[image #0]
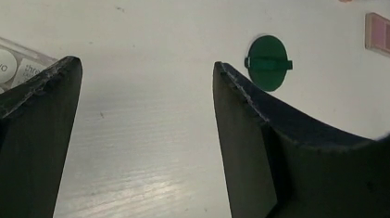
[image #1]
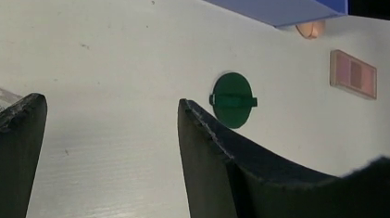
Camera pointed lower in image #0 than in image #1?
yes
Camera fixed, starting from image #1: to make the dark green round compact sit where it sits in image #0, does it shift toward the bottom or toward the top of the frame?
toward the top
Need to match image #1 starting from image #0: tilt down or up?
up
